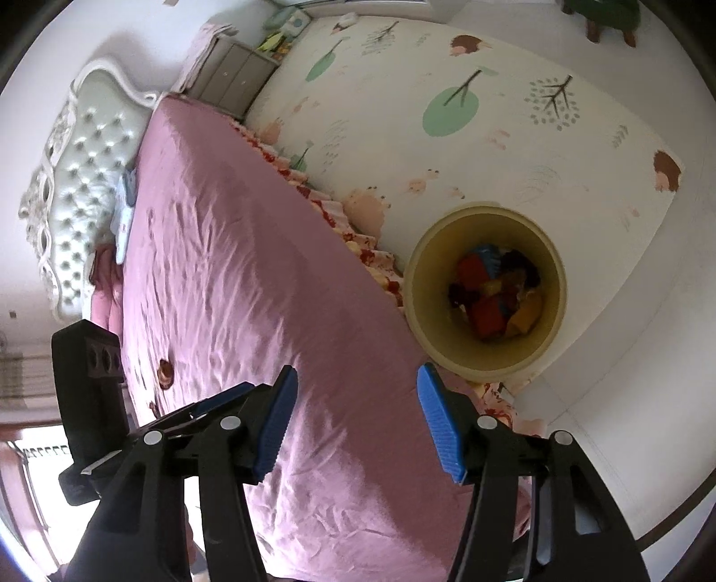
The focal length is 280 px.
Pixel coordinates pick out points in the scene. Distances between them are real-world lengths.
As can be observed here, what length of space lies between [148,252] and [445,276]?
2.992 feet

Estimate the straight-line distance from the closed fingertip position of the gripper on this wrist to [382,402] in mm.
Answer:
175

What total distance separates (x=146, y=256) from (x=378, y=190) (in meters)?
0.818

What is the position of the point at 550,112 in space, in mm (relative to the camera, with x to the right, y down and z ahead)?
(533, -518, 476)

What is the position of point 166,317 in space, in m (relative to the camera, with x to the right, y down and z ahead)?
(-0.473, 0.043, 0.562)

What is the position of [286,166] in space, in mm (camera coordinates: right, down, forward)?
(-239, -450, 825)

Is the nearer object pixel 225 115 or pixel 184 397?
pixel 184 397

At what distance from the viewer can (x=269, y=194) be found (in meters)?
0.522

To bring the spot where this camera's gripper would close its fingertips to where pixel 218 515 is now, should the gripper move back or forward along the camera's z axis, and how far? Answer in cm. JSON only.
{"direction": "back", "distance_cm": 8.7}

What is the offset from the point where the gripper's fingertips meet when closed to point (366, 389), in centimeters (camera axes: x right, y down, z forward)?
(0.9, 6.0, 15.6)

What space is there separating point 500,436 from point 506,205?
686mm

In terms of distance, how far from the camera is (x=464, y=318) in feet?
2.081

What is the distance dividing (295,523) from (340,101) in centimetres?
124.7

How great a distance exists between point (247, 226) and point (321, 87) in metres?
0.976

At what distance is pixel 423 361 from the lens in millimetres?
404

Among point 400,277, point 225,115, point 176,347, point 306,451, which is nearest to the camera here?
point 306,451

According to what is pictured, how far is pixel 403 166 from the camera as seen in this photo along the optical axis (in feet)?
2.468

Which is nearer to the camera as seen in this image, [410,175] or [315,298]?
[315,298]

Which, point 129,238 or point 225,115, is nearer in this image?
point 129,238

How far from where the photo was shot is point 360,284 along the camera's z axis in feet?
1.483

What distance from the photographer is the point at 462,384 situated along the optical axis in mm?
395

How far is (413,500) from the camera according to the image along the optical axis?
8.52 inches

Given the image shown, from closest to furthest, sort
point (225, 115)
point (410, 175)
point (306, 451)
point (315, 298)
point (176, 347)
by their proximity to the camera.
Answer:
point (306, 451) < point (315, 298) < point (176, 347) < point (410, 175) < point (225, 115)

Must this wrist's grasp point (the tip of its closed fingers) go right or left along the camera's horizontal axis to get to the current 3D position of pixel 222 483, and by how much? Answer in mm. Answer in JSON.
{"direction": "left", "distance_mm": 35}

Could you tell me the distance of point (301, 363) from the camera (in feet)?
0.953

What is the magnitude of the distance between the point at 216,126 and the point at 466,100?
2.864 ft

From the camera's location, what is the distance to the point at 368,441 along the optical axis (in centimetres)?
24.9
